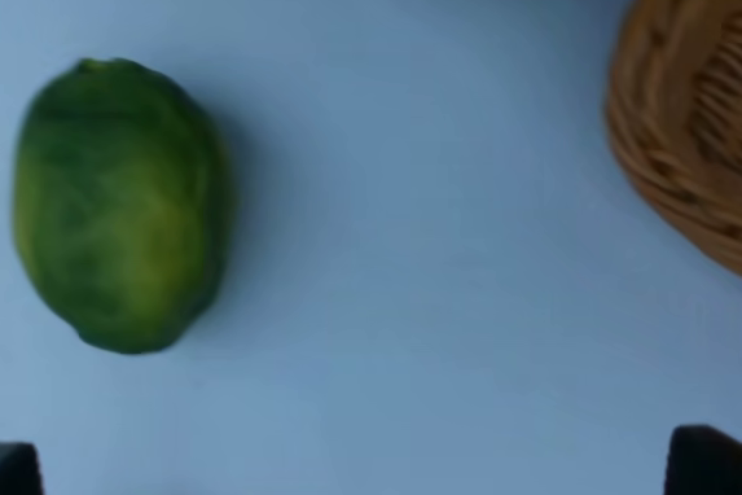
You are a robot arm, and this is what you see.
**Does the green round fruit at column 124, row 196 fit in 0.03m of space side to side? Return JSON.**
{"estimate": false}

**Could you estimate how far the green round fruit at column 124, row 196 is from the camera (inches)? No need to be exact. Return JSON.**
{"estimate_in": 8}

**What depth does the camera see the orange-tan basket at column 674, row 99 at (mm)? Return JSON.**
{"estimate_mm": 222}

